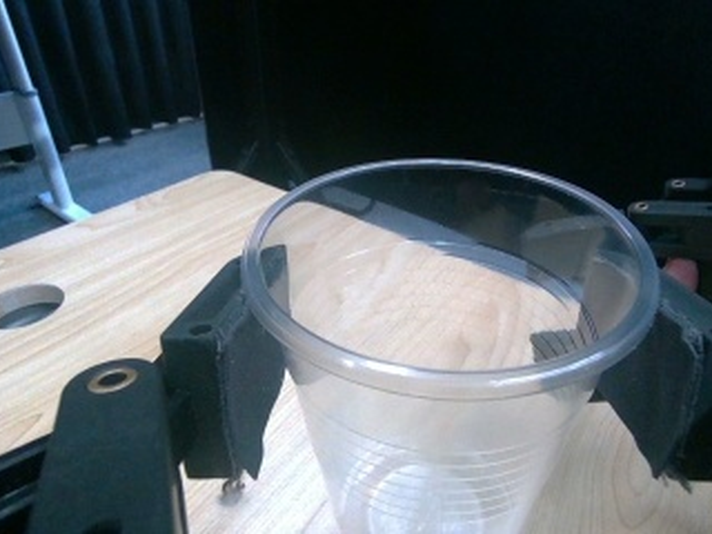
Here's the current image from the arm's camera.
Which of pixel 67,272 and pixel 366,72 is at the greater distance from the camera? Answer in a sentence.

That would be pixel 366,72.

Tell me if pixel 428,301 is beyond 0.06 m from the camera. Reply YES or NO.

YES

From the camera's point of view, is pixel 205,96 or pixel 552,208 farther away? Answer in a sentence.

Pixel 205,96 is more distant.

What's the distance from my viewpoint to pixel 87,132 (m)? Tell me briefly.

Approximately 2.15 m.

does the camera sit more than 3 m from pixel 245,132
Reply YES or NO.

NO

